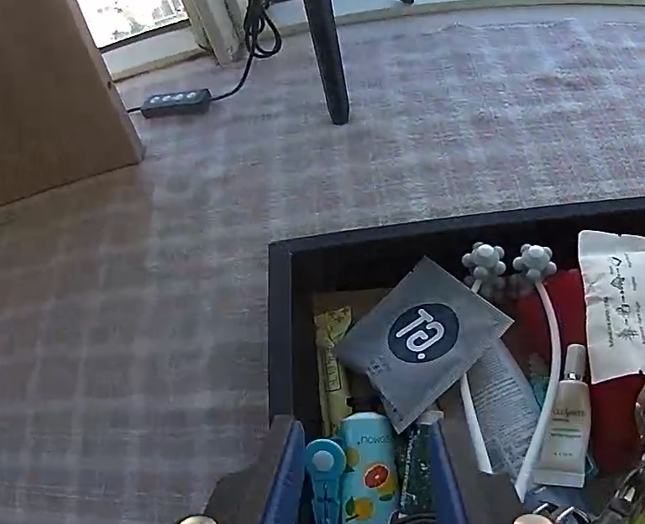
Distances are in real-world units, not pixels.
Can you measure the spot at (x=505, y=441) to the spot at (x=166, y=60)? 459 millimetres
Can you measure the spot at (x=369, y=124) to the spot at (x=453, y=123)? 64 millimetres
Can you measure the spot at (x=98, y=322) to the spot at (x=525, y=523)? 337 millimetres
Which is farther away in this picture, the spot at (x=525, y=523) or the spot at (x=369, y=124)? the spot at (x=369, y=124)
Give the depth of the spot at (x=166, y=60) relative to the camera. 481 millimetres
